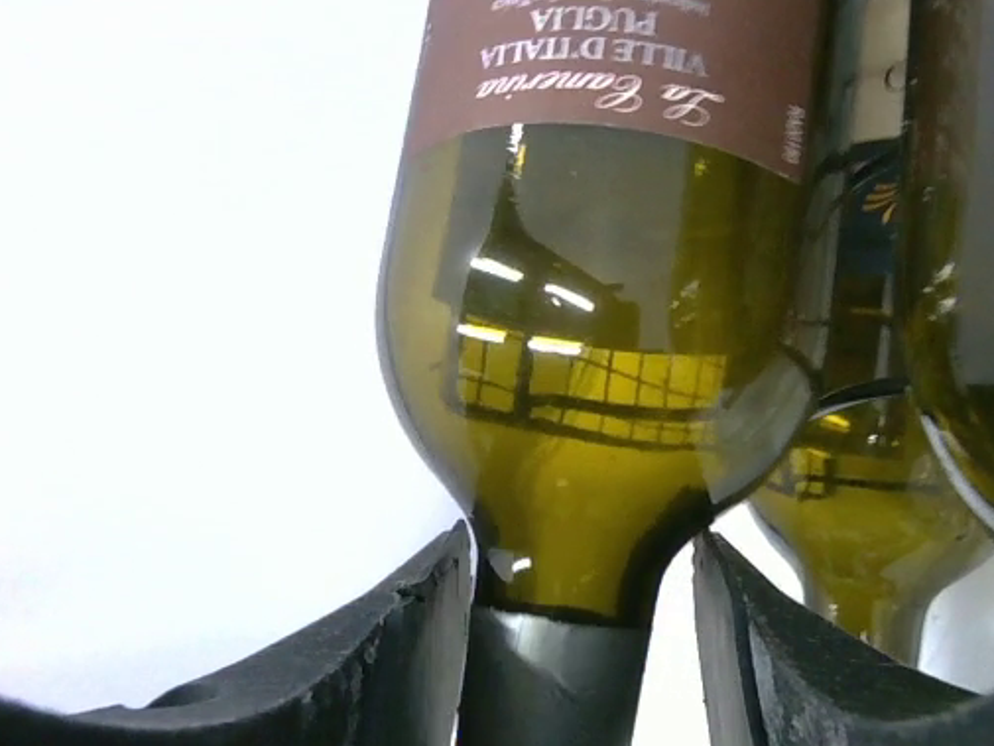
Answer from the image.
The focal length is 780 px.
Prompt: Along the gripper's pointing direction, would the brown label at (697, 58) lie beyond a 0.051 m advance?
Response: no

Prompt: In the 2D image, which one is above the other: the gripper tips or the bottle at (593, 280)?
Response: the bottle at (593, 280)

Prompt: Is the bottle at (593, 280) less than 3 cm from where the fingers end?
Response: no

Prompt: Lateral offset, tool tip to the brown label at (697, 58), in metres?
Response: 0.017 m to the right

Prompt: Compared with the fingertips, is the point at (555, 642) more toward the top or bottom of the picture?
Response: bottom

